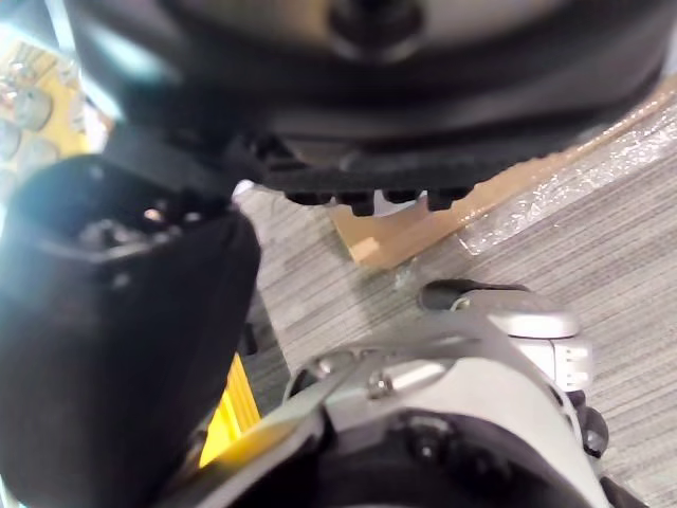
> Is pixel <497, 264> less than 30 centimeters from the camera?
nope
> distance from pixel <50, 372> to pixel <522, 218>?
The distance is about 64.2 centimeters.
> Check if pixel <373, 181> is closer to camera than pixel <128, 169>.
nope
